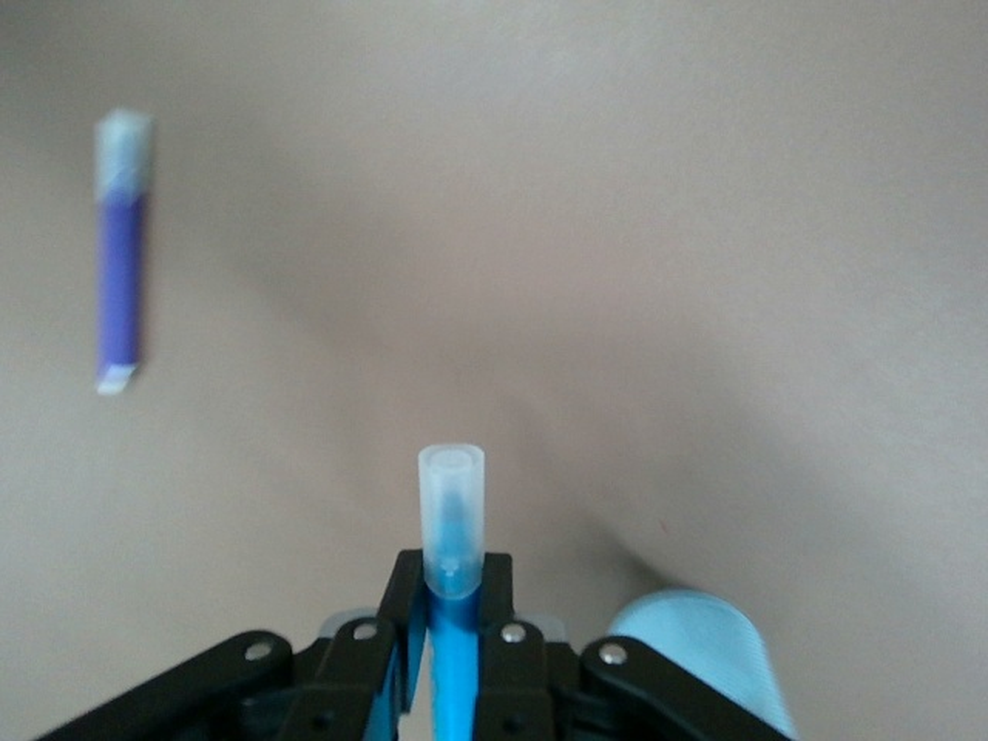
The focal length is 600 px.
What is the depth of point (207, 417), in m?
0.323
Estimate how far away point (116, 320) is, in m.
0.301
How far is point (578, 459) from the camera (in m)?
0.296
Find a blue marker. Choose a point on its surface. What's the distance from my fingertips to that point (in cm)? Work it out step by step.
Where the fingertips would meet: at (458, 590), depth ≈ 16.4 cm
Blue marker: at (125, 130), depth ≈ 27.4 cm
Forward = object depth - fingertip depth = 27.4 - 16.4 = 11.0 cm
Right of the fingertips ≈ -16.1 cm
Down from the fingertips ≈ -17.2 cm
Straight-line distance = sqrt(forward^2 + right^2 + down^2) = sqrt(11.0^2 + (-16.1)^2 + (-17.2)^2) = 26.0 cm
